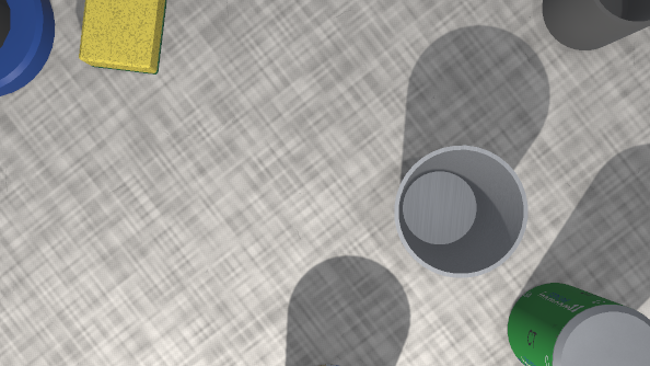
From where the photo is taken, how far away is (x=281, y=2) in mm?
578

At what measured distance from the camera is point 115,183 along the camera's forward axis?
57.3 centimetres

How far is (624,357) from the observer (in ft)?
1.565

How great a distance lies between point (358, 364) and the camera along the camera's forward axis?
1.905 ft

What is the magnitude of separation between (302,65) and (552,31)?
19.6cm

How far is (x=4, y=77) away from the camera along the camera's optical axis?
53.5cm

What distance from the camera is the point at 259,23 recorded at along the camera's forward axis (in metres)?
0.578

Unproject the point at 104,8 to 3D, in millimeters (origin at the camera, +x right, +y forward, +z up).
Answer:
(-167, 538, 132)

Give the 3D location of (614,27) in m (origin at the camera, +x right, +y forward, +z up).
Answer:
(0.197, 0.511, 0.106)

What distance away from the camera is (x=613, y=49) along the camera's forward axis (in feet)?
1.931

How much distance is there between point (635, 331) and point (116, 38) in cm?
41.6

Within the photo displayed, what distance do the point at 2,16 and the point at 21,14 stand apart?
0.017 m

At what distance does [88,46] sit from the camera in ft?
1.764

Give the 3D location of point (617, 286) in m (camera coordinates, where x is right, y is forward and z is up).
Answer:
(0.231, 0.589, -0.082)

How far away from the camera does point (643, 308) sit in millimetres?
589
